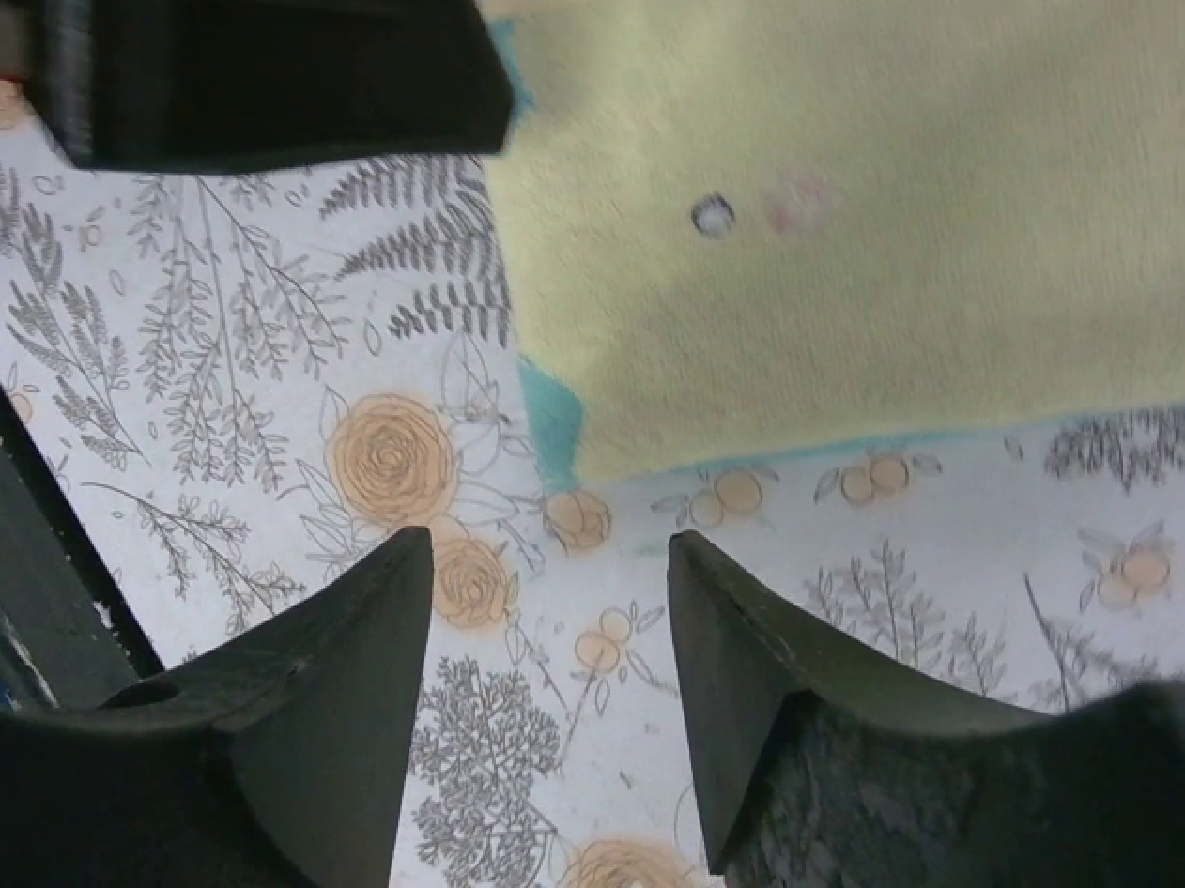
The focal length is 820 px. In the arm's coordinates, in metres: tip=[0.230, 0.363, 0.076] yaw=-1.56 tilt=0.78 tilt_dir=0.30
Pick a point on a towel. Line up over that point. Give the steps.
Towel: pixel (894, 211)
Where the gripper would land: (615, 481)
Gap right in the image ≈ 0.064 m
Gap up in the image ≈ 0.064 m
Image right, in the arm's axes = (cos(yaw), sin(yaw)) = (cos(-1.56), sin(-1.56)) = (0.011, -1.000)
Image up, in the arm's axes = (-sin(yaw), cos(yaw)) = (1.000, 0.011)
Move = gap right * image right + gap up * image up = 0.064 * (0.011, -1.000) + 0.064 * (1.000, 0.011) = (0.065, -0.063) m
Goal = tip + move = (0.230, 0.363) + (0.065, -0.063) = (0.295, 0.300) m
Distance to move = sqrt(0.065^2 + (-0.063)^2) = 0.091 m
Already lined up (within 0.02 m)? 0.091 >= 0.02, so no
